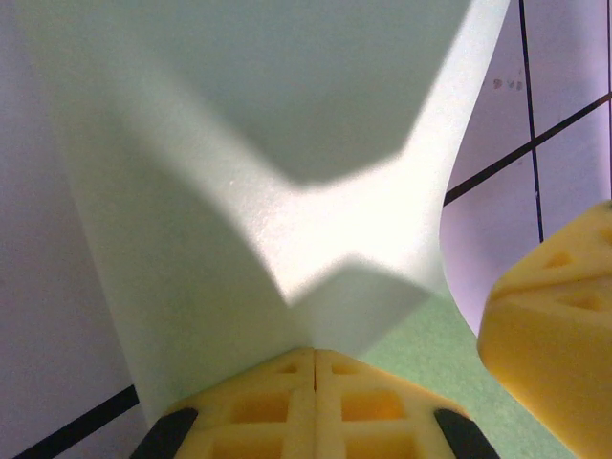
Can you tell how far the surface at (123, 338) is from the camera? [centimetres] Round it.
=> 7 centimetres
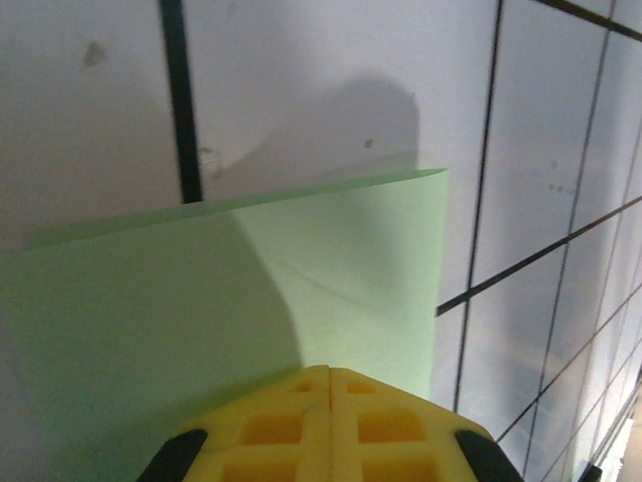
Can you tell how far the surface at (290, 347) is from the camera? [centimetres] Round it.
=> 9 centimetres
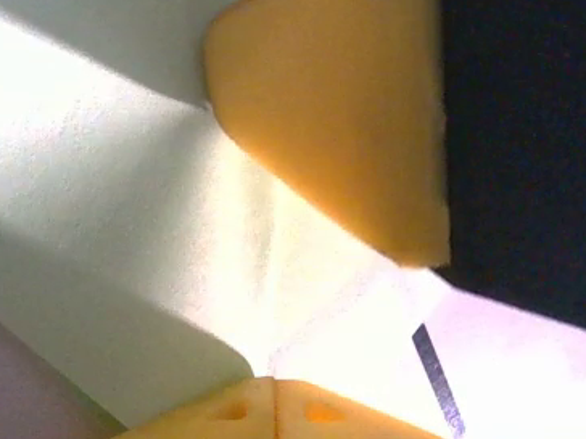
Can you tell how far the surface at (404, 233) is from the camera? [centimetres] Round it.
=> 6 centimetres
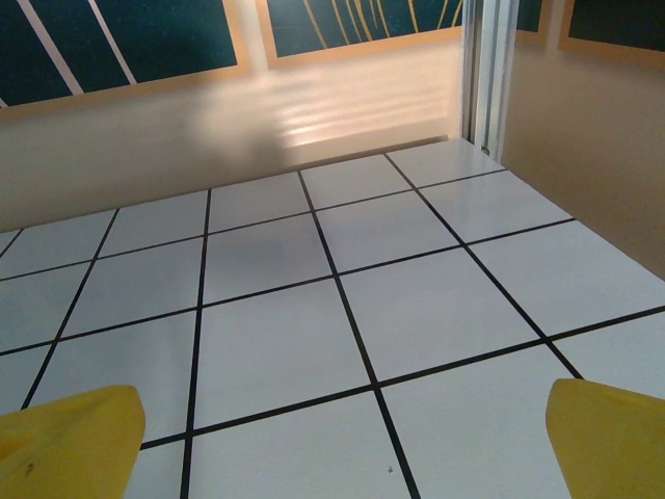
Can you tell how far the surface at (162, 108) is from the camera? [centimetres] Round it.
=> 44 centimetres
